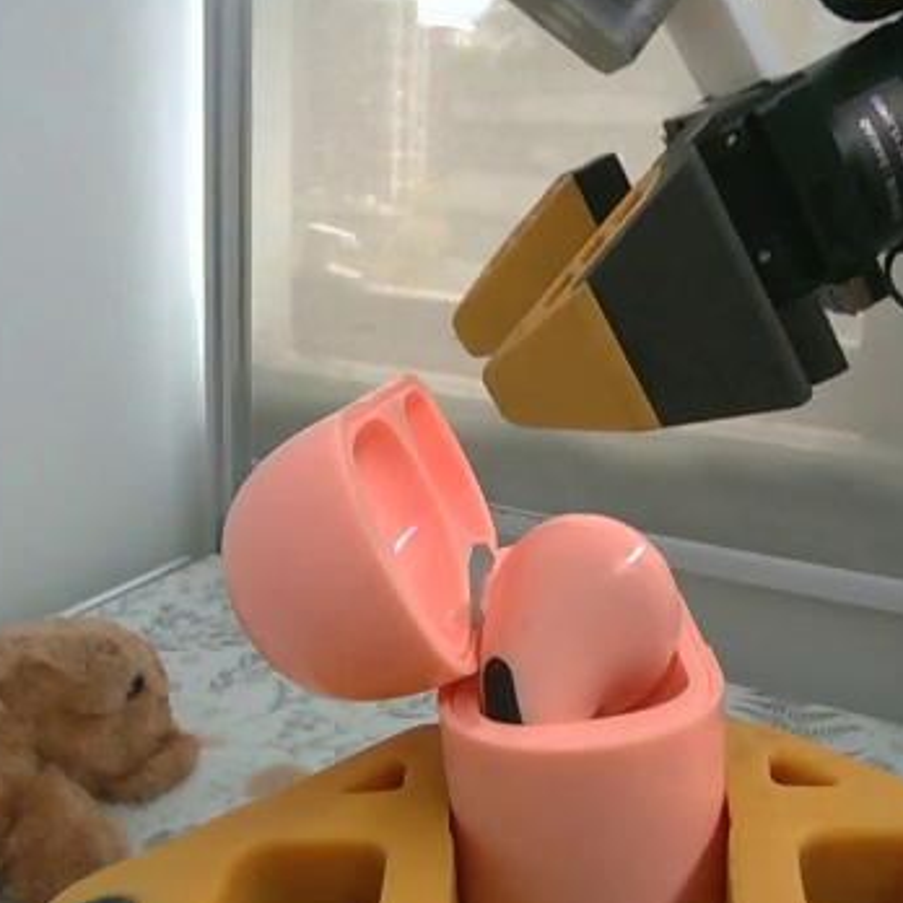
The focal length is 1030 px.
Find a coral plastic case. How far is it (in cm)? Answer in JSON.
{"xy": [367, 512], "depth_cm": 7.5}
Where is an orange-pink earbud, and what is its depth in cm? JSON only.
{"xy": [579, 629], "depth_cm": 7.4}
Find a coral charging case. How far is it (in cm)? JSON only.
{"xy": [587, 823], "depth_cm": 6.8}
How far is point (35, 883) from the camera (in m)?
0.491
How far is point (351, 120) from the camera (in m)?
0.916
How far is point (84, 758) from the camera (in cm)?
55.3
